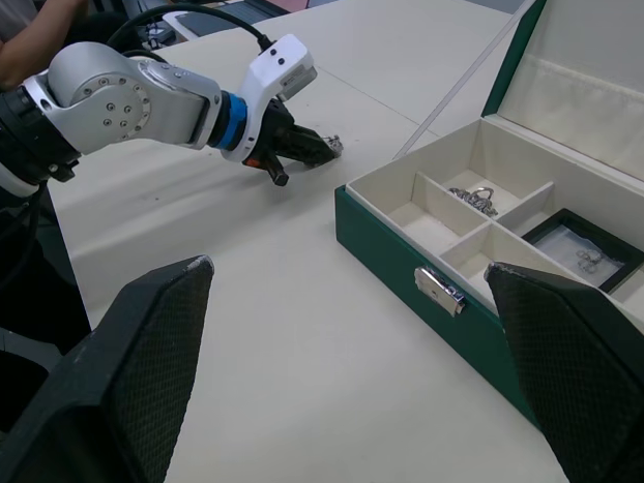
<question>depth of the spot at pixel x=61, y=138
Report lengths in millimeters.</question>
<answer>261</answer>
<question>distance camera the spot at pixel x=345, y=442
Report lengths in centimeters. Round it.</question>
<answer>24</answer>
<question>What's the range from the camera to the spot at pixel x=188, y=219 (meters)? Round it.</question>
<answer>0.38</answer>
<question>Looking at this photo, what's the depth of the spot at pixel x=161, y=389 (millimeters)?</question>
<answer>69</answer>
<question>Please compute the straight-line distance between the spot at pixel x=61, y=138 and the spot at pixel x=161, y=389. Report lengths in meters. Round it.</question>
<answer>0.26</answer>
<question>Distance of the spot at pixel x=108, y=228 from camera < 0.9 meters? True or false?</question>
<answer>true</answer>
